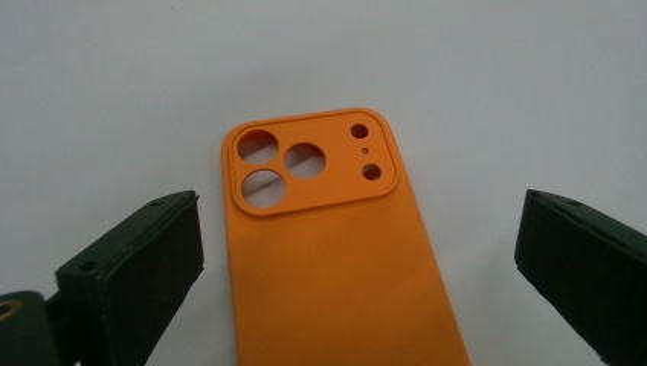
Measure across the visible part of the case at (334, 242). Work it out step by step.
Physical size ~ 7.6 cm
Edges: (228, 252), (428, 235)
Size in the image = sqrt((428 - 228)**2 + (252 - 235)**2) = 201 px
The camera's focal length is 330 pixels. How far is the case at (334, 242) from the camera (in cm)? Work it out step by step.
Distance = focal length * physical size / size in the image = 330 * 7.6 / 201 = 12.5 cm
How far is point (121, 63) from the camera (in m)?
0.172
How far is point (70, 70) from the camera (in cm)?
16.8
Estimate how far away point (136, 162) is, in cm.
14.8
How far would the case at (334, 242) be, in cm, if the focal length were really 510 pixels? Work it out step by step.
Distance = focal length * physical size / size in the image = 510 * 7.6 / 201 = 19.3 cm
